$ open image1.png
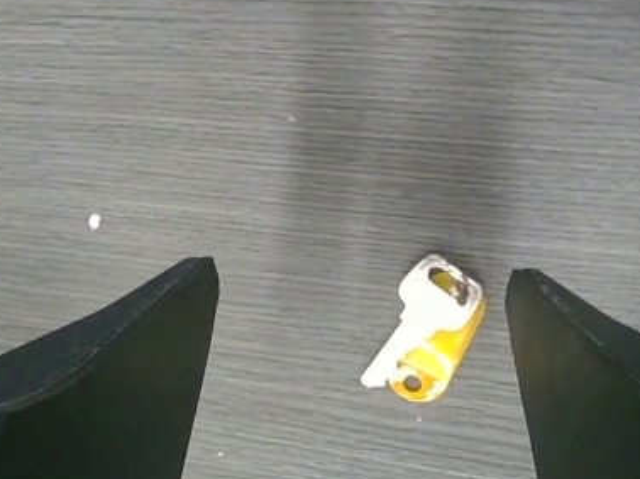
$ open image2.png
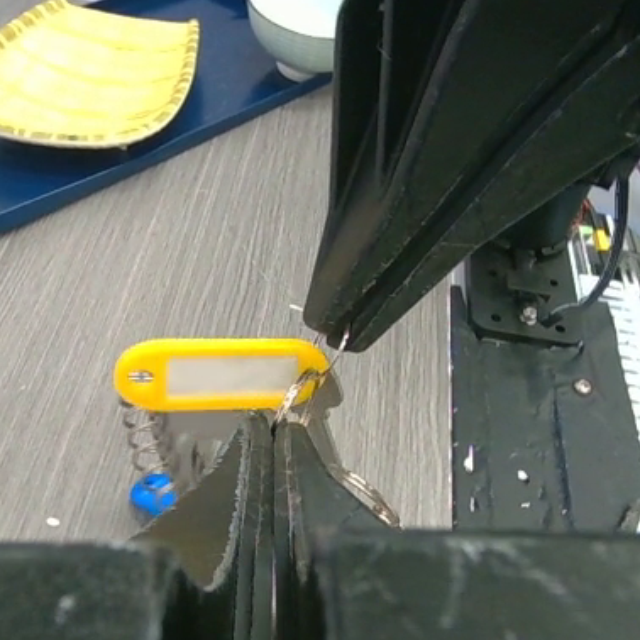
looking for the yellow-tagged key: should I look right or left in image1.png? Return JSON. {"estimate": "right"}
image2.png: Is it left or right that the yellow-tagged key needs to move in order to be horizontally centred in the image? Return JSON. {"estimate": "right"}
